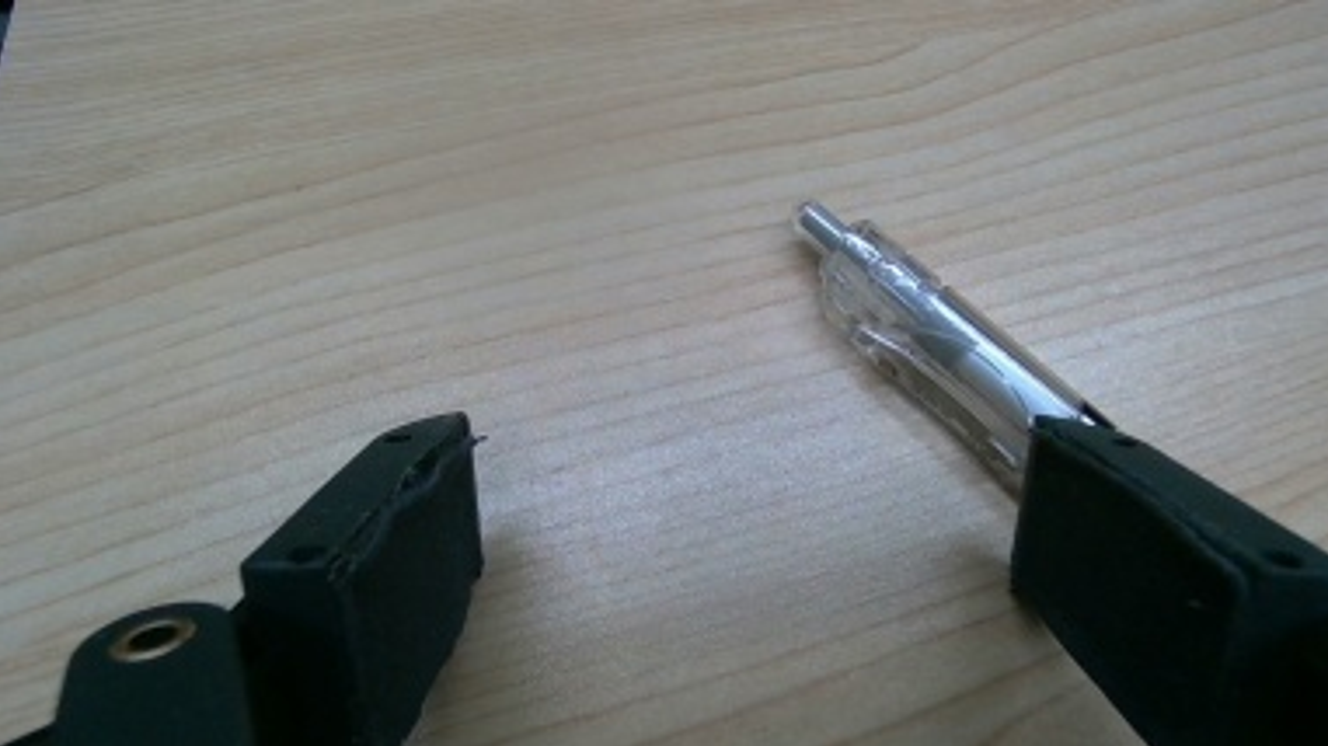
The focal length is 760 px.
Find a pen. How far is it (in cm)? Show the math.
Location: (911, 322)
Edge pixels: (896, 379), (963, 304)
Apparent size = √((963 - 896)² + (379 - 304)²) = 101 px
True size ≈ 1.5 cm
Depth = focal length · true size / apparent size = 760 · 1.5 / 101 = 11.3 cm
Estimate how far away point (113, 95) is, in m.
0.15
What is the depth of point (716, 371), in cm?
12.0
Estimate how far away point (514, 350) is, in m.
0.12
